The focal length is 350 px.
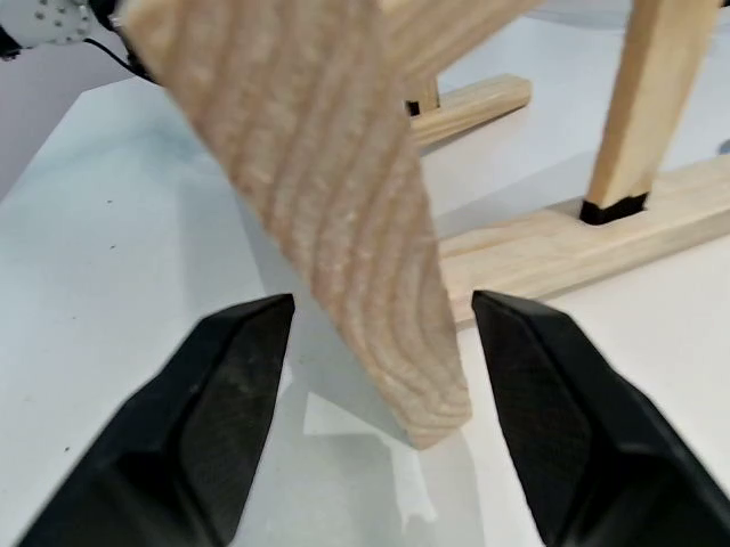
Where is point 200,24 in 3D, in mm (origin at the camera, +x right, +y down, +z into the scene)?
(-26, -41, 53)

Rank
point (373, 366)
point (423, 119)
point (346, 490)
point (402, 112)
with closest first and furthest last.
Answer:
point (402, 112)
point (373, 366)
point (346, 490)
point (423, 119)

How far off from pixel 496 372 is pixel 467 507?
0.06 metres

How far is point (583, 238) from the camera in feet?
0.52

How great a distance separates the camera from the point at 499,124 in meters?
0.30

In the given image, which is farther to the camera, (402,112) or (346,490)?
(346,490)

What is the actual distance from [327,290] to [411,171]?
0.03m

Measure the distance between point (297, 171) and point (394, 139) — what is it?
20 mm

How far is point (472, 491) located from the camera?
0.391 ft

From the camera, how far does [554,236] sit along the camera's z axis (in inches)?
6.43

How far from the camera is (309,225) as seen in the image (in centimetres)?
7.1

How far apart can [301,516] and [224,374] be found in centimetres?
8.9

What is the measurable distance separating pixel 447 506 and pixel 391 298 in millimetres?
82

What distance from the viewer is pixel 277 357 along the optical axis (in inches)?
3.64

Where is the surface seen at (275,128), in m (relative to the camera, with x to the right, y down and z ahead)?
(-0.017, -0.030, 0.063)

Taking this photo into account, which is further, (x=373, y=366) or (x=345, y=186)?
(x=373, y=366)

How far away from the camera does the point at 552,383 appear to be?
0.06m

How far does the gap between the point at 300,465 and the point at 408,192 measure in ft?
0.38

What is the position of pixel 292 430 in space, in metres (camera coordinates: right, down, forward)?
(-0.032, 0.059, 0.146)

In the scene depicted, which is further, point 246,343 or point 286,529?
point 286,529

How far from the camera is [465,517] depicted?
0.375ft

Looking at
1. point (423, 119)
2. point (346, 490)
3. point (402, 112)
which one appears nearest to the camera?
point (402, 112)

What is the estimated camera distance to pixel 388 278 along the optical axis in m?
0.08
